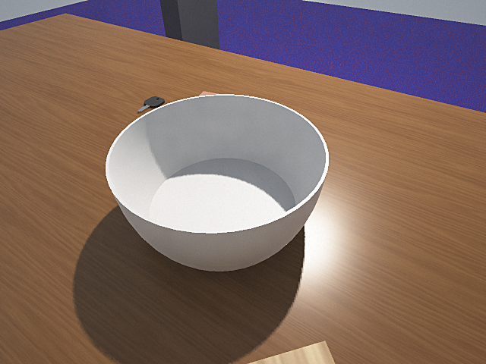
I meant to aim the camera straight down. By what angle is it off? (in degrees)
46 degrees
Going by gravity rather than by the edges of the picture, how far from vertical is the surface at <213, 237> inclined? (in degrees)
1 degree
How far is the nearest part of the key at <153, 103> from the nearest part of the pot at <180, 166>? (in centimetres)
13.3 centimetres
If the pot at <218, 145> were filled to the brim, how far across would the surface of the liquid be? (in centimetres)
17.1 centimetres
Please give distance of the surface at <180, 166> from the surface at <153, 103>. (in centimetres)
15.5 centimetres
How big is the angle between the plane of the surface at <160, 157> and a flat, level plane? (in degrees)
74 degrees
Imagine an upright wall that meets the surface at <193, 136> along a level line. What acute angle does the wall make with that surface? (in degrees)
14 degrees
